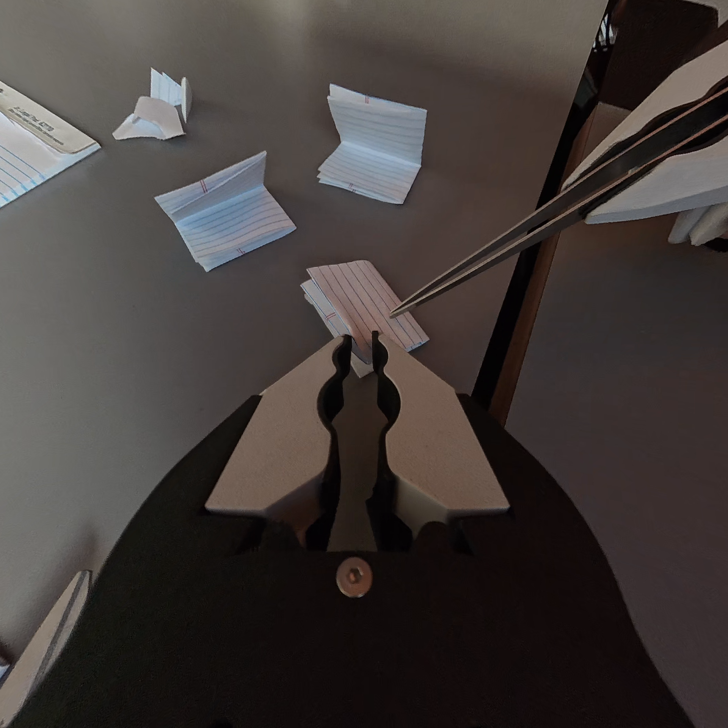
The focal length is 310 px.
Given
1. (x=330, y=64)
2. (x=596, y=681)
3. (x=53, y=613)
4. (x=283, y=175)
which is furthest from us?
(x=330, y=64)

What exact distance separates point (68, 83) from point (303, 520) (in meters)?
0.396

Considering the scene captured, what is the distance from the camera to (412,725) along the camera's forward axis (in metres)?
0.037

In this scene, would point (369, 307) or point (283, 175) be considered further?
point (283, 175)

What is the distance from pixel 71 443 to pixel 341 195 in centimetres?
21.2

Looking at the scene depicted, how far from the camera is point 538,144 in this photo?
0.247 meters

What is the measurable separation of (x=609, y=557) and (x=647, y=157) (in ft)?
0.563

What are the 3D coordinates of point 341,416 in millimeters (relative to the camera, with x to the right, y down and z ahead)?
(-12, 27, 156)

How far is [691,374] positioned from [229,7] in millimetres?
508

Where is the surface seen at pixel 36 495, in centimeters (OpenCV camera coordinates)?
(-14.6, 5.9, 13.7)

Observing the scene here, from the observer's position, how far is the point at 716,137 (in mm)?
111

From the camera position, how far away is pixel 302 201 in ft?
0.697

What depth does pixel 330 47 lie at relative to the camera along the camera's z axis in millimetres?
290

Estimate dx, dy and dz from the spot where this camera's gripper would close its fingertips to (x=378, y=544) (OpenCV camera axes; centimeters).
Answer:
(0.7, 9.4, -1.8)

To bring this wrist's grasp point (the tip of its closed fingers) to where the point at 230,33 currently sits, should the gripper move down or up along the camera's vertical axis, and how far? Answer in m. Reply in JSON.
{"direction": "up", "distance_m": 0.302}

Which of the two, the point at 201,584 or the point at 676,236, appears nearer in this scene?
the point at 201,584

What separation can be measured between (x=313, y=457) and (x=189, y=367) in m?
0.121

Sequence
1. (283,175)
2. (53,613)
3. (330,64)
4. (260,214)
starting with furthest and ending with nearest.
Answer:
(330,64) → (283,175) → (260,214) → (53,613)

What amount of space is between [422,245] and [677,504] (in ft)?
0.627

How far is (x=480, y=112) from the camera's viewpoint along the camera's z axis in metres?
0.260

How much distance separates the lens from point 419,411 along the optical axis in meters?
0.089

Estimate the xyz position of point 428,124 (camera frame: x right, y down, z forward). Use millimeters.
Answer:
(53, -196, 251)

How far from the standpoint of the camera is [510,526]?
0.061 meters

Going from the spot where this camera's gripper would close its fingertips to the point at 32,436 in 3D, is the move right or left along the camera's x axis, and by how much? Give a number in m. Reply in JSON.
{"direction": "left", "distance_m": 0.158}

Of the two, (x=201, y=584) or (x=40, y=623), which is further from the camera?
(x=40, y=623)

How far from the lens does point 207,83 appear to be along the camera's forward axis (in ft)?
0.853

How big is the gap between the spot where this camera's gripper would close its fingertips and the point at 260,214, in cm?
11.7
